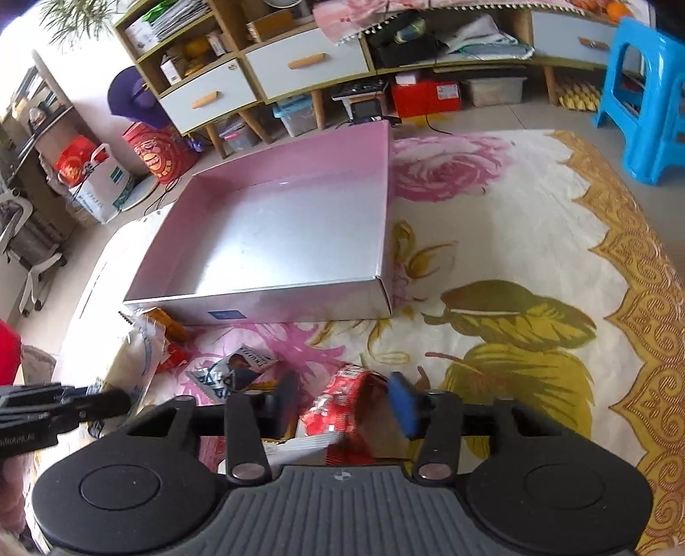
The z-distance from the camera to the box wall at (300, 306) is 21.3 centimetres.
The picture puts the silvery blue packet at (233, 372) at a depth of 19.4 centimetres.
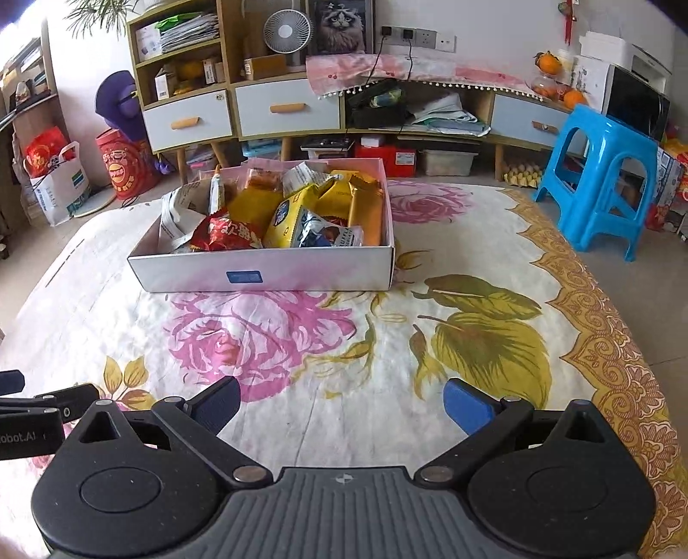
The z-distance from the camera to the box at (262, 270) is 25.9 centimetres.
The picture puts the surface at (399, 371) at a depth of 22.1 centimetres.
